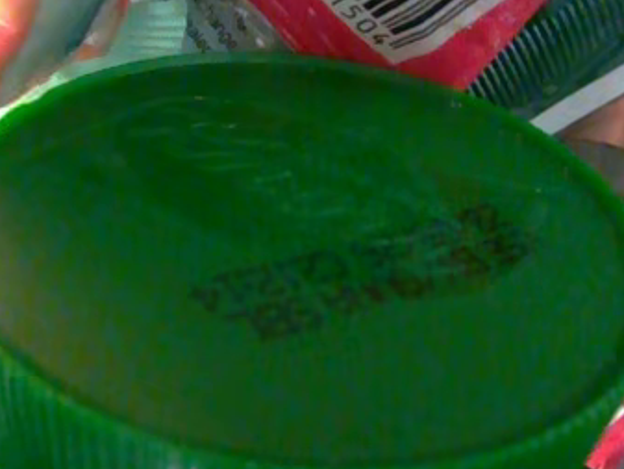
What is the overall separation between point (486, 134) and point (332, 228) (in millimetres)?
25

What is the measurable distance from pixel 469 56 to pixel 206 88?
3.2cm

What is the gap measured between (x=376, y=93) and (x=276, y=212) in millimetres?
23

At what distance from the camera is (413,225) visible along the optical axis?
6.7cm

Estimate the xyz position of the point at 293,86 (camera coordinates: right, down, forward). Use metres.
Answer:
(-0.002, -0.018, 0.075)

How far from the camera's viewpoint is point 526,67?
0.09 metres

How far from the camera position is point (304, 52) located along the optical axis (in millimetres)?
76

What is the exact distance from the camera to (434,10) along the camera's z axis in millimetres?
71

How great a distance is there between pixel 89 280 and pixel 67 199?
1.1cm

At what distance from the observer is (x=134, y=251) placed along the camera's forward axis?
0.06 metres

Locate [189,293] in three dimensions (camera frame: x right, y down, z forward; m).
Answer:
(-0.012, 0.006, 0.057)

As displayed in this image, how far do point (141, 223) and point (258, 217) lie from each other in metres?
0.01

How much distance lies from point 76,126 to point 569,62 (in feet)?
0.23

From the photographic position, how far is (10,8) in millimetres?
48

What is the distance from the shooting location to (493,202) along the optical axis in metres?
0.07

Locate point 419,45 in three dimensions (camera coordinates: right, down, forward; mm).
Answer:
(13, -23, 74)

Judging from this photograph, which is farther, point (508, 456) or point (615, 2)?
point (615, 2)

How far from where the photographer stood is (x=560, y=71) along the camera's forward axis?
91 mm

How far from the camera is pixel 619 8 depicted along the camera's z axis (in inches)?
3.45

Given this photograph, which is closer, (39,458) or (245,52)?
(39,458)
